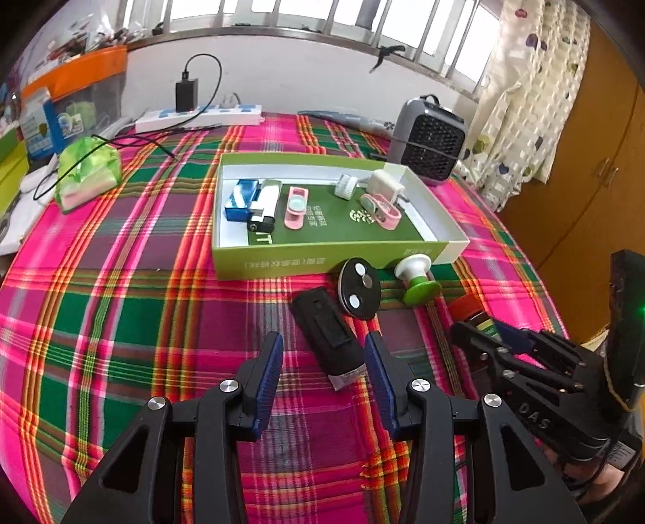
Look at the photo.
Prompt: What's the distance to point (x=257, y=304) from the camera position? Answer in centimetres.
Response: Along the camera's viewing axis, point (x=257, y=304) is 17.1 centimetres out.

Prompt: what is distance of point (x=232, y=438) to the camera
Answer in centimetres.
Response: Point (x=232, y=438) has a depth from the camera of 6.0 centimetres.

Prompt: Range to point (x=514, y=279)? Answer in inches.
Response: The range from the camera to point (x=514, y=279) is 10.6 inches.

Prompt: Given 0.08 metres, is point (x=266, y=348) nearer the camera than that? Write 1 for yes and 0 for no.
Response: 0

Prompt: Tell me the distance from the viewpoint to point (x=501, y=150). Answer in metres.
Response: Point (x=501, y=150) appears at a camera distance of 0.627 metres.

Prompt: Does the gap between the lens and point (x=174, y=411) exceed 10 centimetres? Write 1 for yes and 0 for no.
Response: 0

